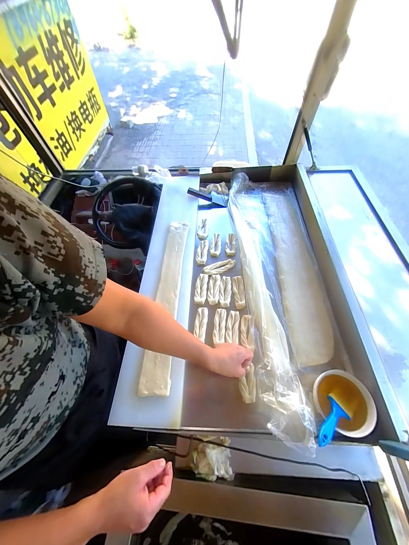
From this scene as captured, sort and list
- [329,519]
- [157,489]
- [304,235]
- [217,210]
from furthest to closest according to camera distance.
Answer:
[217,210], [304,235], [329,519], [157,489]

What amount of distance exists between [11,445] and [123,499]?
0.676ft

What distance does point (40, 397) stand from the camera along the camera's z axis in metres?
0.250

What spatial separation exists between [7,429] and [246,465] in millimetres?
504

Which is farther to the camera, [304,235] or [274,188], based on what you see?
[274,188]

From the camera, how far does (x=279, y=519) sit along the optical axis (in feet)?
1.311

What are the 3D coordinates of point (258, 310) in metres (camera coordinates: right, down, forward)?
(0.163, 0.114, 0.582)

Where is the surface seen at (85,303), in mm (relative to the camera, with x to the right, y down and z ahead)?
(-159, 42, 258)

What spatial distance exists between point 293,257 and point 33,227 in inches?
27.48

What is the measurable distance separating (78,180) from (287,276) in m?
1.455

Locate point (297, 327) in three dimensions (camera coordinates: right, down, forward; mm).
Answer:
(276, 164, 573)

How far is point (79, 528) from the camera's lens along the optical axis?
285 mm

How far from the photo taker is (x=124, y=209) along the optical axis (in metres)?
0.960

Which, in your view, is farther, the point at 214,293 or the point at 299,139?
the point at 299,139

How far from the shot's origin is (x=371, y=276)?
2.122m

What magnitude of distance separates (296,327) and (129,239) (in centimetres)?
78.7

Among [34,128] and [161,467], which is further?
[34,128]

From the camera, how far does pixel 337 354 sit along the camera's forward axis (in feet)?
1.733

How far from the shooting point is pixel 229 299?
0.635 meters

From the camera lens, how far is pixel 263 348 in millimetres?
538

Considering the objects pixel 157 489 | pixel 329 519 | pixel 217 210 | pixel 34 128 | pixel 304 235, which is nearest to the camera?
pixel 157 489

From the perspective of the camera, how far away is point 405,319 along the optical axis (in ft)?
5.574

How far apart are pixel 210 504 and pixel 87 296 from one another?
527mm
